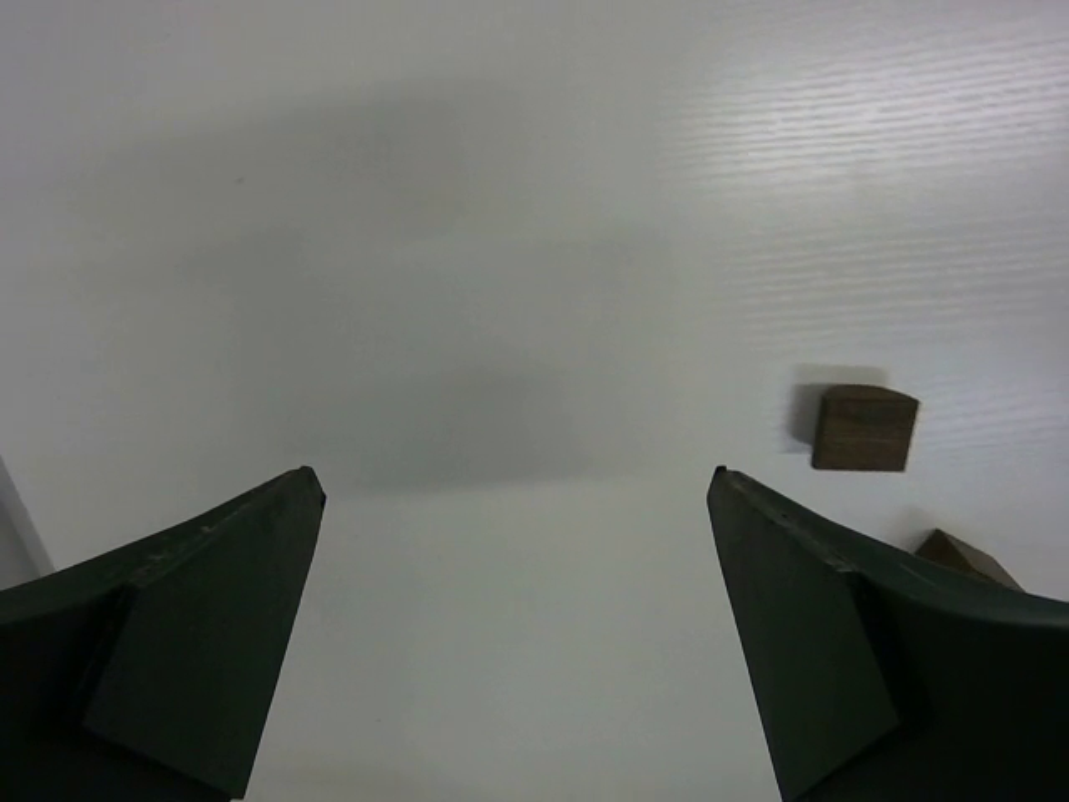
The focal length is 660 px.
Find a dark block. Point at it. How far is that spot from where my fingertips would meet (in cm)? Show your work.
Where the fingertips would meet: at (511, 483), depth ≈ 14.9 cm
Dark block: at (866, 421), depth ≈ 24.1 cm
Forward = object depth − fingertip depth = 24.1 − 14.9 = 9.2 cm
Right of the fingertips ≈ 12.7 cm
Down from the fingertips ≈ -1.1 cm
Total distance = √(forward² + right² + down²) = √(9.2² + 12.7² + (-1.1)²) = 15.7 cm
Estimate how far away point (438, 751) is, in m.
0.348
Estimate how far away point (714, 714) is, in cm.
31.9
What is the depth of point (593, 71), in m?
0.223
